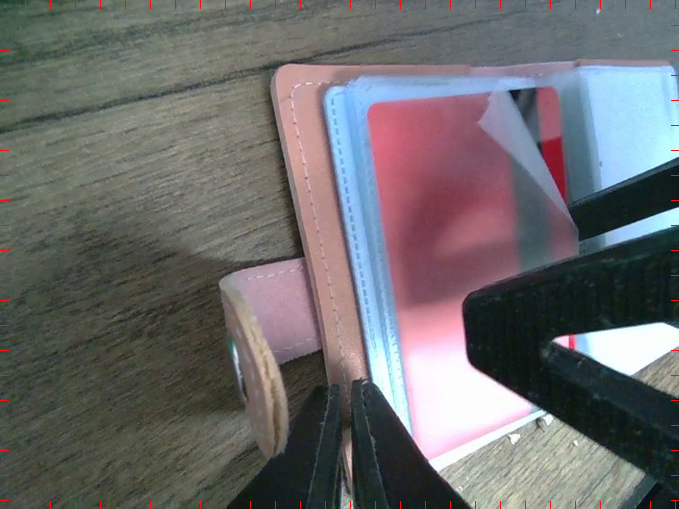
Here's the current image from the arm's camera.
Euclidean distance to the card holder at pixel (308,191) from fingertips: 5 cm.
